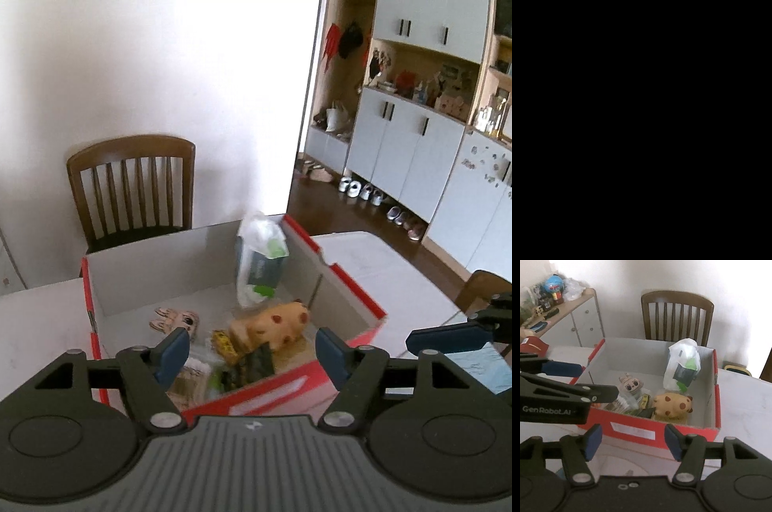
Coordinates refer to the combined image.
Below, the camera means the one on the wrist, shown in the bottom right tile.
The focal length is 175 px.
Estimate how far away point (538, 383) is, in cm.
11.6
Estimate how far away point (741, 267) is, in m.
0.674
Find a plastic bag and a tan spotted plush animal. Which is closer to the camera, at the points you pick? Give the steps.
Plastic bag: pixel (683, 367), depth ≈ 34.6 cm
Tan spotted plush animal: pixel (673, 406), depth ≈ 31.2 cm
Depths: 31.2 < 34.6
Closer: tan spotted plush animal
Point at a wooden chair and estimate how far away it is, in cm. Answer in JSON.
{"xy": [678, 298], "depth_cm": 93.6}
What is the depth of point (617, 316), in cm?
119.2
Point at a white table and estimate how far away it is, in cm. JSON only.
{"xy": [755, 414], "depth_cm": 34.7}
